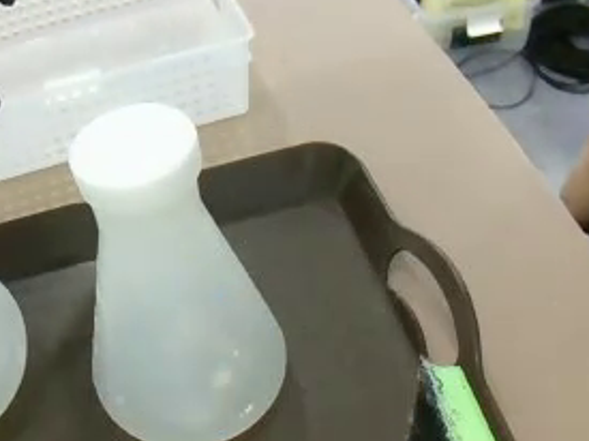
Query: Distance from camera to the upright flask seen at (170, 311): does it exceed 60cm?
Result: No
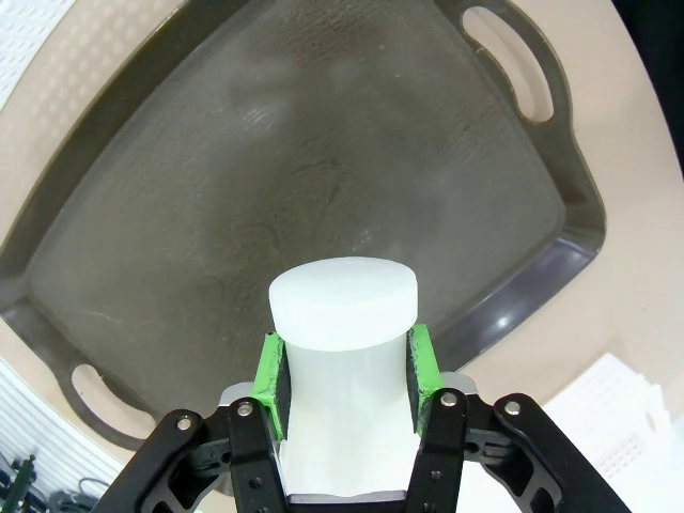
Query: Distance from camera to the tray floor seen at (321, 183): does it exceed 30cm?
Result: No
